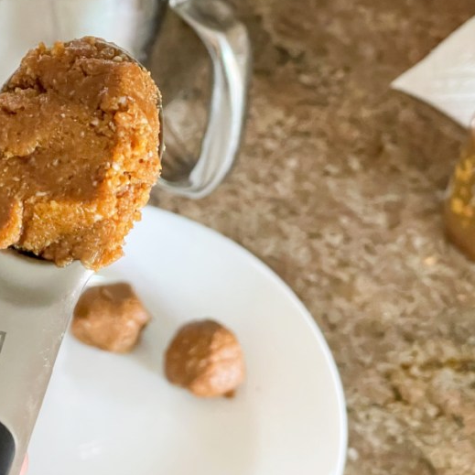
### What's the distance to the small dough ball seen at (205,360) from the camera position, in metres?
0.464 metres

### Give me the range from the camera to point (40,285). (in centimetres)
35.2 centimetres

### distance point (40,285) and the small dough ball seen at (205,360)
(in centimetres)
13.2 centimetres

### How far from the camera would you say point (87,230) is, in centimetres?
34.2 centimetres

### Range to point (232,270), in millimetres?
499 millimetres

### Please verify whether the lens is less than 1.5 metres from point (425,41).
Yes

